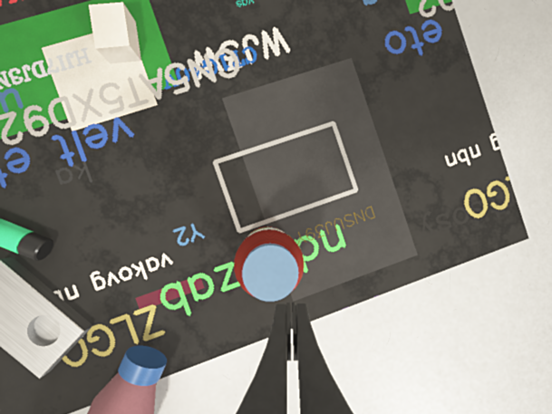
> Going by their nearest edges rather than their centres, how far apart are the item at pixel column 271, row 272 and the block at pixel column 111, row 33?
16.5 centimeters.
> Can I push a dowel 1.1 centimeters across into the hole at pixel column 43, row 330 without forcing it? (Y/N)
Y.
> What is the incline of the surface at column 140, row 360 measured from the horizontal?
90°.
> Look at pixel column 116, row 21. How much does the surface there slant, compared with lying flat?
0°.
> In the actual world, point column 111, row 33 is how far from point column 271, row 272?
21.3 centimeters.
